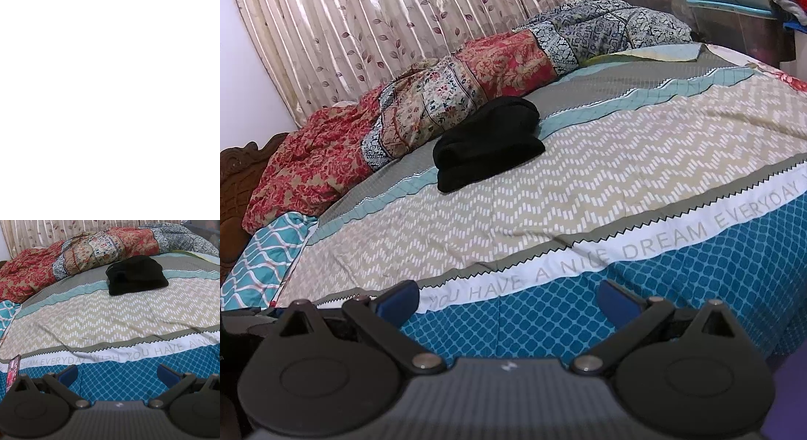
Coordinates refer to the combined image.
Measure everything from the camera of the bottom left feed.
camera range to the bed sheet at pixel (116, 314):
36.3 centimeters.
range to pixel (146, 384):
20.7 centimeters.
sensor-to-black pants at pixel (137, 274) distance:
39.7 centimeters.
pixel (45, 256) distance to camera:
77.9 centimeters.
